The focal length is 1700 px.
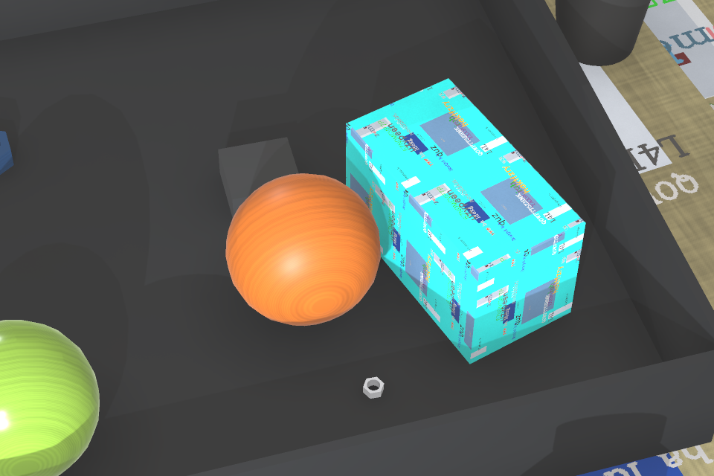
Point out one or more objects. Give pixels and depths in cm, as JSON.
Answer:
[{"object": "box", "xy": [464, 219], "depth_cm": 86.6}]

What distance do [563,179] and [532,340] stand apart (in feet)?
0.393

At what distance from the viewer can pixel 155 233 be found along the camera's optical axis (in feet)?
3.138

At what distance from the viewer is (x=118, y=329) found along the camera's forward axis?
912 mm

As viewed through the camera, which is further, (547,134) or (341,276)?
(547,134)

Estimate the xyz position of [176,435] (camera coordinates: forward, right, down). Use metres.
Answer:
(0.868, -0.092, 0.101)

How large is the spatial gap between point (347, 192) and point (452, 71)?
0.191 metres

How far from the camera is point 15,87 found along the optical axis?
40.61 inches

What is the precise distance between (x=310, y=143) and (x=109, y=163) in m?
0.118

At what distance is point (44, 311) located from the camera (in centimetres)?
91.9

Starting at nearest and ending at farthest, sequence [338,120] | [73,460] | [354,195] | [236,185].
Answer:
1. [73,460]
2. [354,195]
3. [236,185]
4. [338,120]

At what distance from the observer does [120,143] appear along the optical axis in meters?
1.002

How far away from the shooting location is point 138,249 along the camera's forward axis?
0.948 m

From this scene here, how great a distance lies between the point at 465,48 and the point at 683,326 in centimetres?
27.3

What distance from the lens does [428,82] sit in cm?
103.7

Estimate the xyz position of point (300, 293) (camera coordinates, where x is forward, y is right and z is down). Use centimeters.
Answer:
(86.4, -2.9, 2.8)

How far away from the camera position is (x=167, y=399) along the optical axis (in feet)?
2.895

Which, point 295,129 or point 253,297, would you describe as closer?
point 253,297
